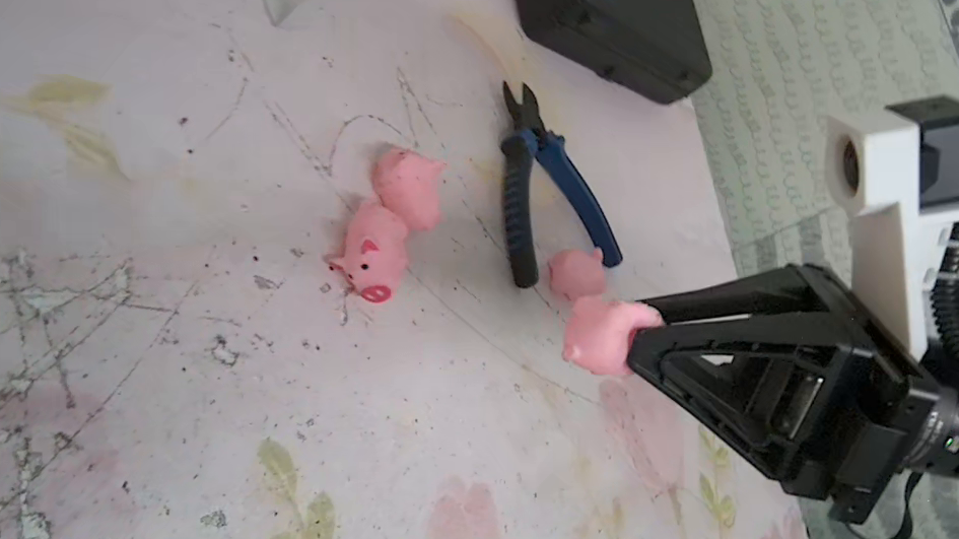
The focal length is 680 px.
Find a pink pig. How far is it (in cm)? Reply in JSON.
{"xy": [602, 327], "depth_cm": 26.5}
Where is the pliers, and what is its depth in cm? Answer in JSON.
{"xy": [535, 141], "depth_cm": 48.5}
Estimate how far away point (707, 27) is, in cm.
89.0
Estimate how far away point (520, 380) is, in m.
0.431
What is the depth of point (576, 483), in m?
0.443
